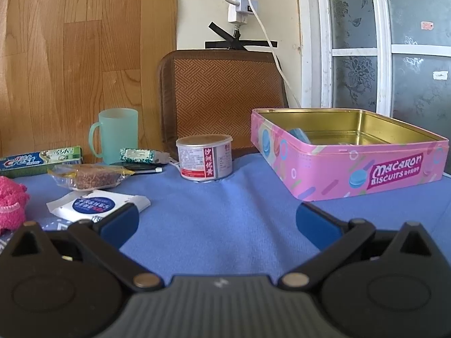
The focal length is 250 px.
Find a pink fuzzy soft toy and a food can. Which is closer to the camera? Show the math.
Pink fuzzy soft toy: pixel (7, 205), depth ≈ 19.7 cm
Food can: pixel (205, 156), depth ≈ 35.9 cm
Comparison: 19.7 < 35.9
Answer: pink fuzzy soft toy
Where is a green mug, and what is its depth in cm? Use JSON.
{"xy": [117, 134], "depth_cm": 45.0}
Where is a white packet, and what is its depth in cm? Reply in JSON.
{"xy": [98, 205], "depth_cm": 26.0}
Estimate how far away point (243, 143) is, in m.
0.642
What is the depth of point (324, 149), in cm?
27.4
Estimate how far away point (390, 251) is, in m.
0.067
